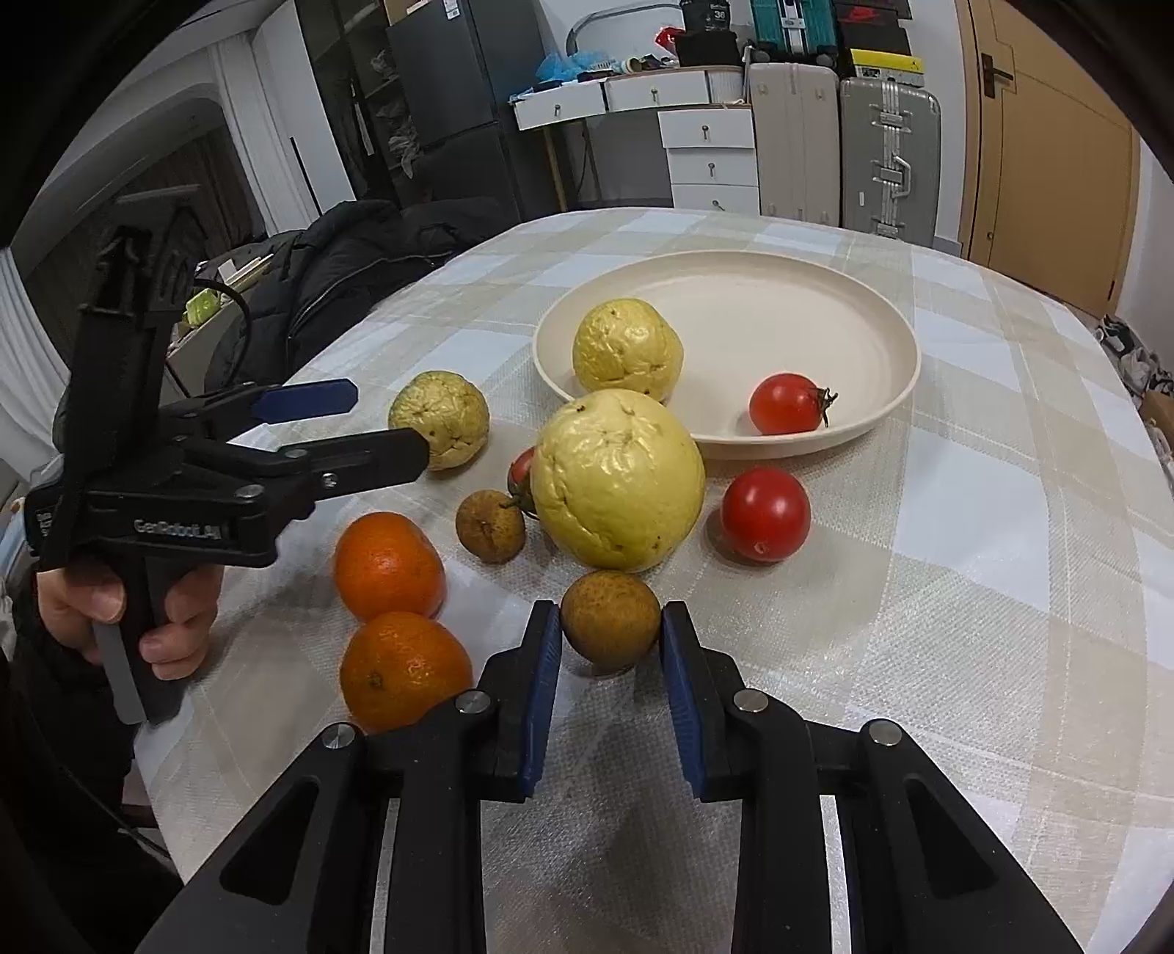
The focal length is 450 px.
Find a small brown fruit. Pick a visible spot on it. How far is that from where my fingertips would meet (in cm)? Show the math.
Where the fingertips would meet: pixel (612, 633), depth ≈ 12.9 cm
Small brown fruit: pixel (491, 525), depth ≈ 15.2 cm
Ahead = object depth − fingertip depth = 15.2 − 12.9 = 2.3 cm
Right of the fingertips ≈ -4.2 cm
Down from the fingertips ≈ -3.1 cm
Total distance = √(ahead² + right² + down²) = √(2.3² + (-4.2)² + (-3.1)²) = 5.7 cm
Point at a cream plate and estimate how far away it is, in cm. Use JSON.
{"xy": [752, 316], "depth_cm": 24.3}
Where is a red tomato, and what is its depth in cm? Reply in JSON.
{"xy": [764, 505], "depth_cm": 13.1}
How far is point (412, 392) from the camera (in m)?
0.175
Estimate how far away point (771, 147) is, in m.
1.089
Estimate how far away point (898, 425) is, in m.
0.177
